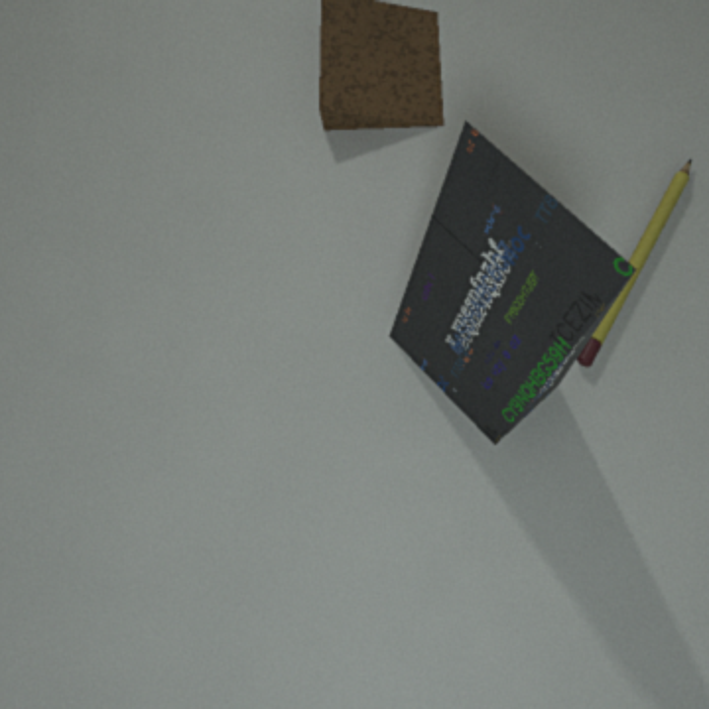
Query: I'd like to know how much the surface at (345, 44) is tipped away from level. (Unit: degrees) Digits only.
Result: 15
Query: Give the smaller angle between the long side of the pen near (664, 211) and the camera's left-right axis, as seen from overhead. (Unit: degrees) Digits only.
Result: 58
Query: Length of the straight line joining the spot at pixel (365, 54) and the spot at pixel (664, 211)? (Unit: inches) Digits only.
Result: 7.7
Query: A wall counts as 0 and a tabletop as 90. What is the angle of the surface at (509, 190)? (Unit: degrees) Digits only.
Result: 19
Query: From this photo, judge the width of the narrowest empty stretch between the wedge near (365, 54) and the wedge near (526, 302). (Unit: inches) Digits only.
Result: 4.0
